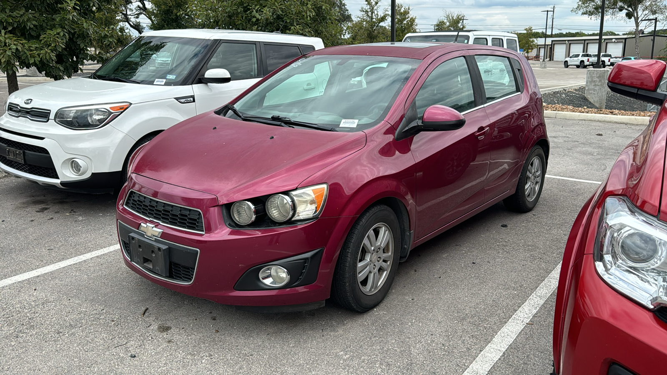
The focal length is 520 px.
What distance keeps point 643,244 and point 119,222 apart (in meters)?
2.84

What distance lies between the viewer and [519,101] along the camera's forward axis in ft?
15.5

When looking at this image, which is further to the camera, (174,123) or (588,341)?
(174,123)

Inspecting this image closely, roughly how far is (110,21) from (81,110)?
1658 cm

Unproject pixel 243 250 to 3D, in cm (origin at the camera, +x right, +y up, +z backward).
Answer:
(-47, -33, -272)

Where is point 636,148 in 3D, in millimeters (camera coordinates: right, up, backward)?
(1306, 168, -2252)

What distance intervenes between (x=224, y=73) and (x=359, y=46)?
5.84 feet

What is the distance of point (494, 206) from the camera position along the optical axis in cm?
545

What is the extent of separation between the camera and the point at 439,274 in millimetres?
3820

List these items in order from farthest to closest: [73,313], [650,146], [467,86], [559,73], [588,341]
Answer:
[559,73], [467,86], [73,313], [650,146], [588,341]

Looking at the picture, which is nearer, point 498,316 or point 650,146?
point 650,146

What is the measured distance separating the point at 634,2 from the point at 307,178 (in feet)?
190

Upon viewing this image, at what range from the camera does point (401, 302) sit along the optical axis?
340cm

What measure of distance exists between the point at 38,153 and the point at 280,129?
2763 mm

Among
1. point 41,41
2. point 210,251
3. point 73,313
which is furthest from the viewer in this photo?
point 41,41

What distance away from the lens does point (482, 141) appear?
4.08 meters

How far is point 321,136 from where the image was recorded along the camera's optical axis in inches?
128

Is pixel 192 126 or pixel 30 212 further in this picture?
pixel 30 212

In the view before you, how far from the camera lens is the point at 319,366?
271cm

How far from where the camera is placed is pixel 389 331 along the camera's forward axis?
3.04 m

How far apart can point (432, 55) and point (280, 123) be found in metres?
1.26

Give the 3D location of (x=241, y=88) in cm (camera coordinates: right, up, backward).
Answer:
(-108, 117, -616)

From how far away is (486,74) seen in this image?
4426 millimetres
